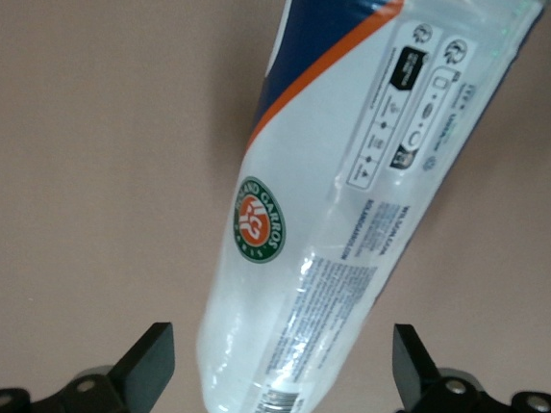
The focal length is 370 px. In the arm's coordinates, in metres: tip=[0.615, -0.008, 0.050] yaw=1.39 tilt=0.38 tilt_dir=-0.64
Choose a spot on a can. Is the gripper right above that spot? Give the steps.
Can: at (390, 60)
Spot straight below the gripper: (283, 345)
Error right in the image ≈ 0.036 m
Error up in the image ≈ 0.118 m
Image right, in the arm's axes = (cos(yaw), sin(yaw)) = (cos(1.39), sin(1.39)) = (0.180, 0.984)
Image up, in the arm's axes = (-sin(yaw), cos(yaw)) = (-0.984, 0.180)
Move = error right * image right + error up * image up = 0.036 * (0.180, 0.984) + 0.118 * (-0.984, 0.180) = (-0.110, 0.057) m
New position = tip + move = (0.615, -0.008) + (-0.110, 0.057) = (0.505, 0.049) m
Distance to move = sqrt((-0.110)^2 + 0.057^2) = 0.124 m
Lined up (within 0.02 m)? 0.124 >= 0.02, so no
